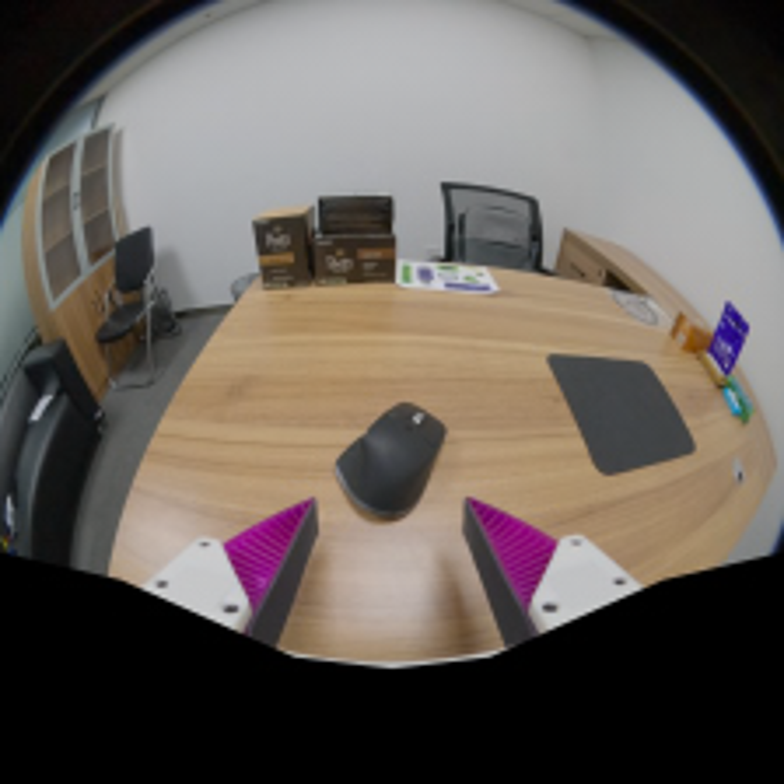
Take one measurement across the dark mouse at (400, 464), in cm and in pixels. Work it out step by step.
Real size: about 6.1 cm
Endpoints: (369, 433), (421, 485)
Apparent size = sqrt((421 - 369)^2 + (485 - 433)^2) = 74 px
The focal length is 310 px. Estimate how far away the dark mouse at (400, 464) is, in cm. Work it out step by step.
Distance = focal length * real size / apparent size = 310 * 6.1 / 74 = 25.6 cm
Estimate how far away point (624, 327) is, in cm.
51.0
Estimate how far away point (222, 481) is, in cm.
25.9
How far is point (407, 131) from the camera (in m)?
1.16
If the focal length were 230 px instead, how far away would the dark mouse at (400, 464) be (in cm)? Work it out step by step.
Distance = focal length * real size / apparent size = 230 * 6.1 / 74 = 19.0 cm
